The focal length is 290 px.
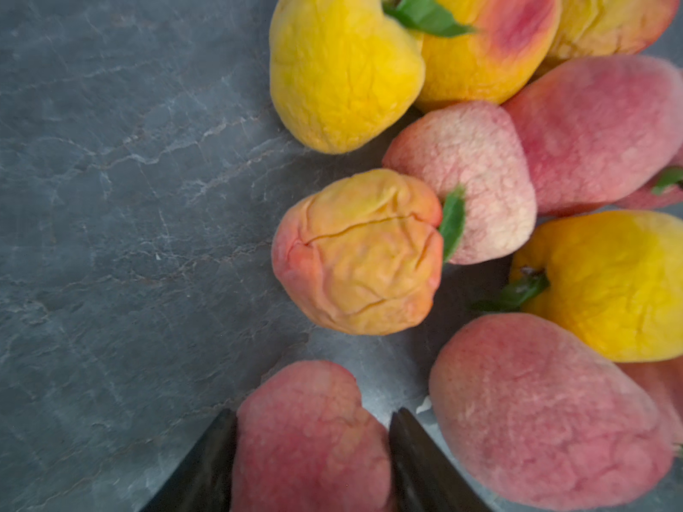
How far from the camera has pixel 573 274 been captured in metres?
0.133

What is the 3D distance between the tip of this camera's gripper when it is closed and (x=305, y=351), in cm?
4.9

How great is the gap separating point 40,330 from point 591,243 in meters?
0.234

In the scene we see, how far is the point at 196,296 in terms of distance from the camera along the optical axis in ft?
0.423

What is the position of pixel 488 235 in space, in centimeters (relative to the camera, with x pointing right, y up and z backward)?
(5.8, 0.8, -12.2)

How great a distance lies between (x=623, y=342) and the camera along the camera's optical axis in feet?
0.427

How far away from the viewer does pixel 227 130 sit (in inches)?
5.58

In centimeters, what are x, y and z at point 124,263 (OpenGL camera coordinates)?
(-9.9, -0.3, -12.1)

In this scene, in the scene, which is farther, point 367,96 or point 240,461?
point 367,96

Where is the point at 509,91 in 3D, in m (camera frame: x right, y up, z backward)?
(0.077, 0.071, -0.143)

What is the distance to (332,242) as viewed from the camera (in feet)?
0.336

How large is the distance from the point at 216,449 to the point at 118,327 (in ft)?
0.270

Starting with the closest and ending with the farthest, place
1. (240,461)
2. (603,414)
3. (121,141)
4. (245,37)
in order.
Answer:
(240,461) → (603,414) → (121,141) → (245,37)

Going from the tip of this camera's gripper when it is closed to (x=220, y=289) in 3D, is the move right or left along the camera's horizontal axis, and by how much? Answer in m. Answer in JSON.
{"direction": "left", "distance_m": 0.049}

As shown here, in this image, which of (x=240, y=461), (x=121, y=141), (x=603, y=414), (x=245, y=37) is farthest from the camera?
(x=245, y=37)

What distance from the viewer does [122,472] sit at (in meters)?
0.112

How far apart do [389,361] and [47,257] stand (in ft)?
0.547

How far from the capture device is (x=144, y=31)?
13.4 cm

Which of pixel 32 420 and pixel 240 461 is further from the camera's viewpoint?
pixel 32 420

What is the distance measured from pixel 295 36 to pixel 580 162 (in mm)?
126

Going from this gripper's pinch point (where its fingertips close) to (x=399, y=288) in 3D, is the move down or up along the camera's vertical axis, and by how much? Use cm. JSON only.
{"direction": "up", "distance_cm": 4.1}

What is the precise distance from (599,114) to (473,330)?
96 mm

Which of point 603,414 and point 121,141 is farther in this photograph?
point 121,141

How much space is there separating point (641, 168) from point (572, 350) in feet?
0.260

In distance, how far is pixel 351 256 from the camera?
101 millimetres

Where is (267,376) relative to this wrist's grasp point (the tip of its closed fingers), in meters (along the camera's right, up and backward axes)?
(-0.027, -0.004, -0.041)

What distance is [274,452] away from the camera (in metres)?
0.078
